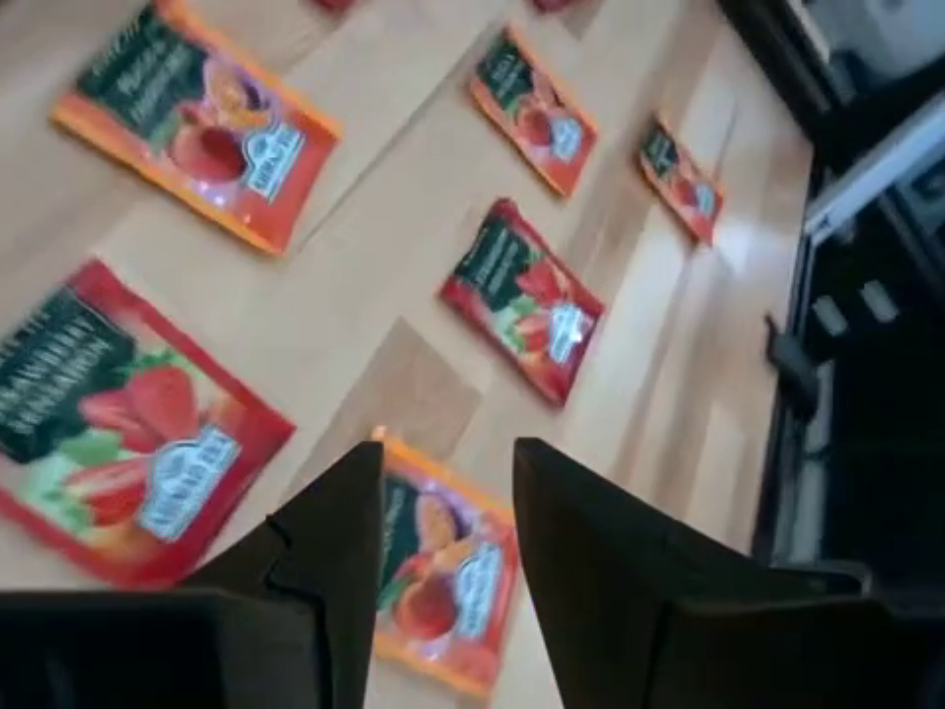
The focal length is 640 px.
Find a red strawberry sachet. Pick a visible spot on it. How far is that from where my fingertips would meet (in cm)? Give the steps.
Where the fingertips would meet: at (455, 471), depth: about 11.0 cm
Red strawberry sachet: at (97, 430), depth: about 16.2 cm
Ahead = object depth - fingertip depth = 16.2 - 11.0 = 5.2 cm
Right of the fingertips: about -8.6 cm
Down from the fingertips: about -0.1 cm
Straight-line distance = sqrt(ahead^2 + right^2 + down^2) = sqrt(5.2^2 + (-8.6)^2 + (-0.1)^2) = 10.1 cm
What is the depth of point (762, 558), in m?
0.33
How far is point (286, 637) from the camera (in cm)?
4.7
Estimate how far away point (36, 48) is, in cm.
17.9
